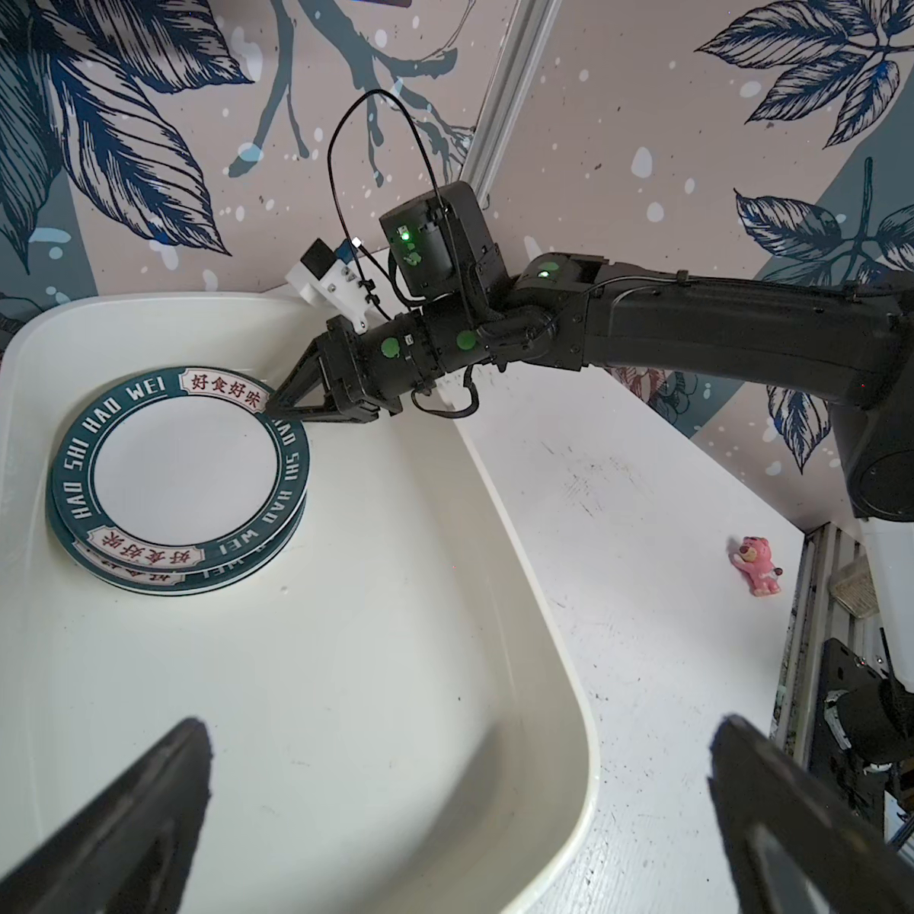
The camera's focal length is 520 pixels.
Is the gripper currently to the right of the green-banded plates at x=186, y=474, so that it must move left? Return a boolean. true
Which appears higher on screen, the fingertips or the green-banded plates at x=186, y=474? The green-banded plates at x=186, y=474.
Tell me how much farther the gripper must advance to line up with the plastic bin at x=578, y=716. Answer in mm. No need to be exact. 178 mm forward.
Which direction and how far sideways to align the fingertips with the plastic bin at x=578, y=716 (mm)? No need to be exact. 86 mm right.
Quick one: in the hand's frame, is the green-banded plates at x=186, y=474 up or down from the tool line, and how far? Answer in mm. 123 mm down.
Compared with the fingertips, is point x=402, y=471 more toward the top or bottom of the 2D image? Top.
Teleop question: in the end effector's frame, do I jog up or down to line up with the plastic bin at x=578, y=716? Down.
